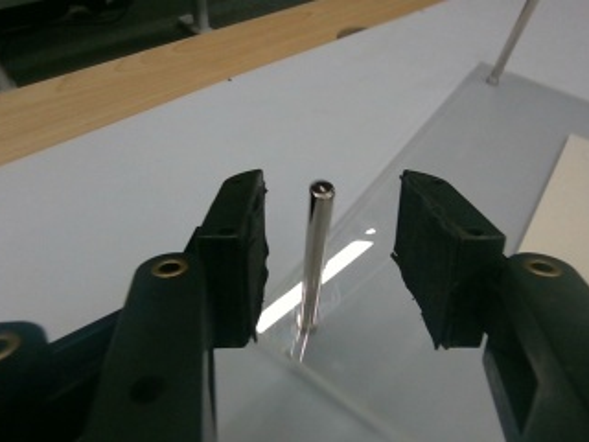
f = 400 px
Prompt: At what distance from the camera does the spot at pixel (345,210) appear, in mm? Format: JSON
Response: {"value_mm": 185}

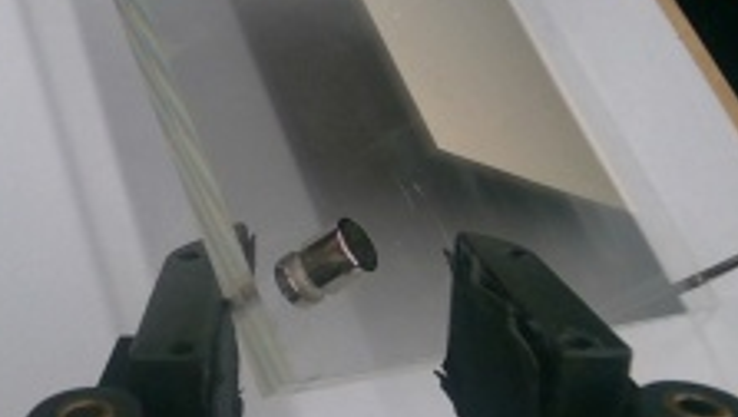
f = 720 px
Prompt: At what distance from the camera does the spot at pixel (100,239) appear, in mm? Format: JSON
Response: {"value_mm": 187}

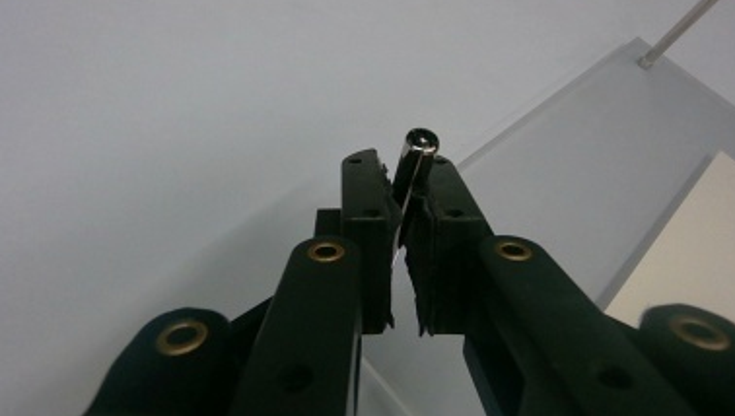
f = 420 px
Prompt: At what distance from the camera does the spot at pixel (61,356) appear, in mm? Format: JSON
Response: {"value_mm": 101}

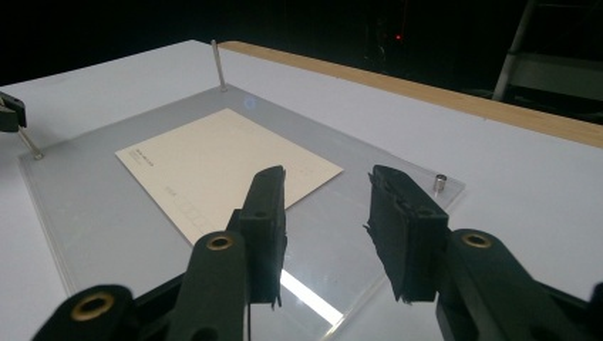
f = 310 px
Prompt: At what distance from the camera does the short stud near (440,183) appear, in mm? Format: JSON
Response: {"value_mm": 239}

